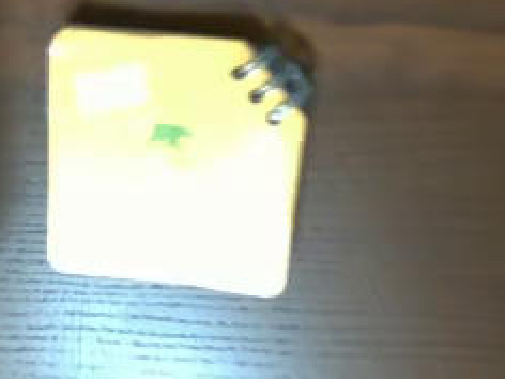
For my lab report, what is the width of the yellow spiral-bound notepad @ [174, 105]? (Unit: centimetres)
Roughly 8.0 centimetres.
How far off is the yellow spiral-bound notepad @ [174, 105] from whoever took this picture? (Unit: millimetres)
The yellow spiral-bound notepad @ [174, 105] sits about 216 millimetres away.
